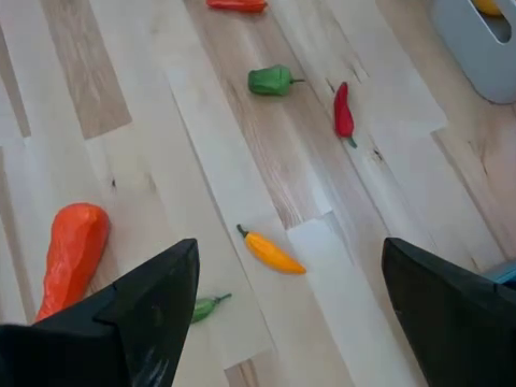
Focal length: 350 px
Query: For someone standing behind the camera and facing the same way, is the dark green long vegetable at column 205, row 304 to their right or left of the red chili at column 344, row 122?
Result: Left.
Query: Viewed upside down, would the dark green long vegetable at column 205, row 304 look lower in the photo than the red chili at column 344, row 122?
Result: No.
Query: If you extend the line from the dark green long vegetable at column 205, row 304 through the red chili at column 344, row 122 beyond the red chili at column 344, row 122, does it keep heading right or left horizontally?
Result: Right.
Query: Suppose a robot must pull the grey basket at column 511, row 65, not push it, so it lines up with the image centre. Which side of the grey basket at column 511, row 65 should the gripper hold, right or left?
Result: Left.
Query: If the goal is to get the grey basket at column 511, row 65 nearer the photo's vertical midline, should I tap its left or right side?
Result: Right.
